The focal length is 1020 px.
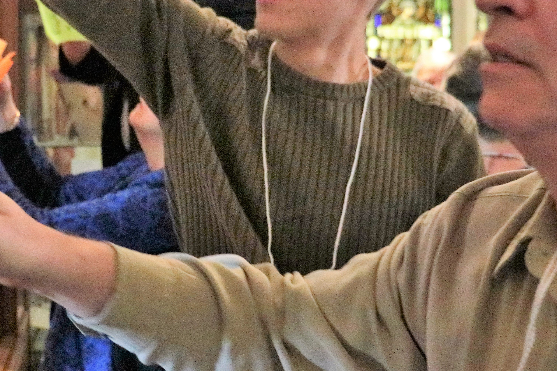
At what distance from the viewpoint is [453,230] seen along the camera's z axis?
108 centimetres

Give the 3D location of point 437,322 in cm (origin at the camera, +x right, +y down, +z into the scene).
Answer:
(16, 14, 102)

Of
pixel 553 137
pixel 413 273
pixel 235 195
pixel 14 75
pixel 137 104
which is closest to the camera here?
pixel 553 137

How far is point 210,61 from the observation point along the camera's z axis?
4.81 feet

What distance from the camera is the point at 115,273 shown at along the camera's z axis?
1027 mm

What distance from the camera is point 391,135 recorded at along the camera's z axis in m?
1.53

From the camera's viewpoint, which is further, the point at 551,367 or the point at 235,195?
the point at 235,195

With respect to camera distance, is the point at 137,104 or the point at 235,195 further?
the point at 137,104

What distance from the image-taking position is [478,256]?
1031 millimetres

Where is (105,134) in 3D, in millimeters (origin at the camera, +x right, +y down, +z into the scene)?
(-457, -133, 2670)

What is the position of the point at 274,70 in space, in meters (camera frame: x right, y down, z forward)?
(-0.01, -0.17, 1.51)

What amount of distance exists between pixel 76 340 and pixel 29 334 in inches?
52.4

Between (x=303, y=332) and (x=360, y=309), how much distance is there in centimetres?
7

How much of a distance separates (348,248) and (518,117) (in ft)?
2.02

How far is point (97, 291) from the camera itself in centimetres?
101

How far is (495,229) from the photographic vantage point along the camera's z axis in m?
1.06

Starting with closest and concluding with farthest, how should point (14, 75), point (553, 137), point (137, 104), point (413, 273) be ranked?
point (553, 137) → point (413, 273) → point (137, 104) → point (14, 75)

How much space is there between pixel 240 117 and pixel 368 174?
0.68 feet

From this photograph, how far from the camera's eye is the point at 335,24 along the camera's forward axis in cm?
158

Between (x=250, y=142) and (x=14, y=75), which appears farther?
(x=14, y=75)

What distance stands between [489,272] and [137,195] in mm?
1112

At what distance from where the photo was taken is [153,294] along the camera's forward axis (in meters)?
1.04

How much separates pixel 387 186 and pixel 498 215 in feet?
1.46
